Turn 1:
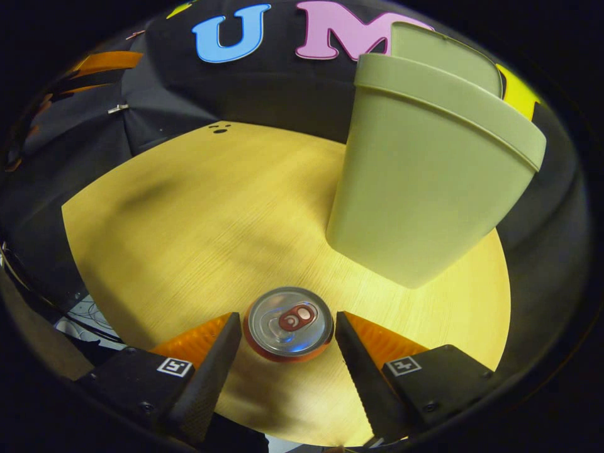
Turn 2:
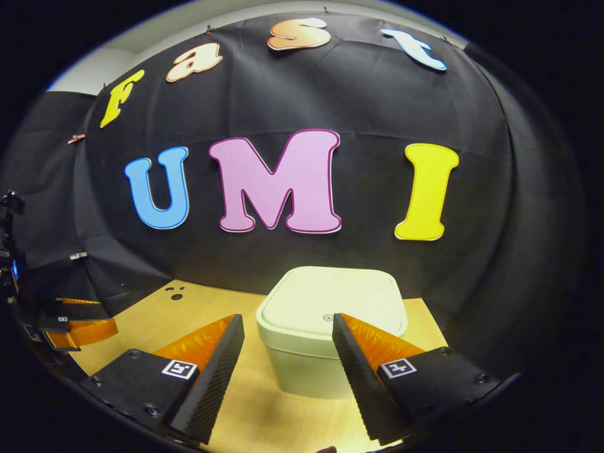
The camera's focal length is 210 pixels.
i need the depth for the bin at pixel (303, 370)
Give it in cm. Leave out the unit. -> 22.4
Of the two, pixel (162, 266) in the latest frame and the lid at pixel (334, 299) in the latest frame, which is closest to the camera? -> lid at pixel (334, 299) in the latest frame
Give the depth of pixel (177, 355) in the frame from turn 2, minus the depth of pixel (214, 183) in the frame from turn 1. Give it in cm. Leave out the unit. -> -33.2
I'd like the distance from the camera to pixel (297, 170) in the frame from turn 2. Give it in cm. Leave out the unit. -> 47.9
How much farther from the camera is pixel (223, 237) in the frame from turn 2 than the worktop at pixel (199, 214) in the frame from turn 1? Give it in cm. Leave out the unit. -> 27.5
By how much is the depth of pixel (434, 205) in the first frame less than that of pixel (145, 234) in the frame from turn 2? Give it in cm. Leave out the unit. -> 46.3
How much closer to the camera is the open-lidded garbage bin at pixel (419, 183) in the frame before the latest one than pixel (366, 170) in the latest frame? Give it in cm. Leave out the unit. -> 29.0
